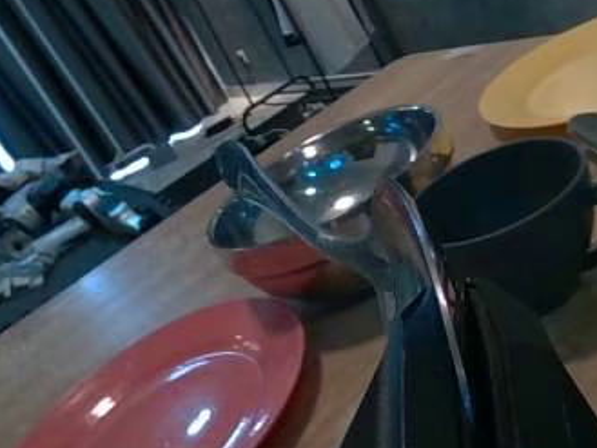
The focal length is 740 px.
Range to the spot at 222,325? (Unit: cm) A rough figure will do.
Maybe 49 centimeters.
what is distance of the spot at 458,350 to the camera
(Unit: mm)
Depth: 85 millimeters.
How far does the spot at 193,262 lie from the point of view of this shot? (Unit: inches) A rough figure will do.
Its depth is about 27 inches.
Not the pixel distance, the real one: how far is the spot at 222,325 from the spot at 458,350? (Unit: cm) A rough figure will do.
Roughly 42 centimeters in a straight line.
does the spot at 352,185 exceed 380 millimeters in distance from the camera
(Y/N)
Y
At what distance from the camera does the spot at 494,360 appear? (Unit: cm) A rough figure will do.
Roughly 8 centimeters from the viewpoint.
